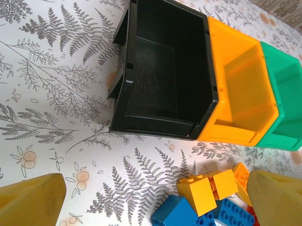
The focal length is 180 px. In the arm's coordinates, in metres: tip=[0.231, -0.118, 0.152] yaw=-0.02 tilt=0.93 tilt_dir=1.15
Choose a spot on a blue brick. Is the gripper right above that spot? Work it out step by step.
Blue brick: at (177, 214)
Spot straight below the gripper: (99, 183)
Gap right in the image ~ 0.083 m
Gap up in the image ~ -0.034 m
Image right, in the arm's axes = (cos(yaw), sin(yaw)) = (cos(-0.02), sin(-0.02)) = (1.000, -0.020)
Image up, in the arm's axes = (-sin(yaw), cos(yaw)) = (0.020, 1.000)
Move = gap right * image right + gap up * image up = 0.083 * (1.000, -0.020) + (-0.034) * (0.020, 1.000) = (0.082, -0.036) m
Goal = tip + move = (0.231, -0.118) + (0.082, -0.036) = (0.313, -0.154) m
Distance to move = sqrt(0.082**2 + (-0.036)**2) = 0.090 m
Lined up (within 0.02 m)? 0.090 >= 0.02, so no
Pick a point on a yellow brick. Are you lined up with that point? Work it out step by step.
Yellow brick: at (200, 193)
Spot straight below the gripper: (99, 183)
Gap right in the image ~ 0.119 m
Gap up in the image ~ -0.013 m
Image right, in the arm's axes = (cos(yaw), sin(yaw)) = (cos(-0.02), sin(-0.02)) = (1.000, -0.020)
Image up, in the arm's axes = (-sin(yaw), cos(yaw)) = (0.020, 1.000)
Move = gap right * image right + gap up * image up = 0.119 * (1.000, -0.020) + (-0.013) * (0.020, 1.000) = (0.119, -0.015) m
Goal = tip + move = (0.231, -0.118) + (0.119, -0.015) = (0.350, -0.133) m
Distance to move = sqrt(0.119**2 + (-0.015)**2) = 0.120 m
Lined up (within 0.02 m)? 0.120 >= 0.02, so no
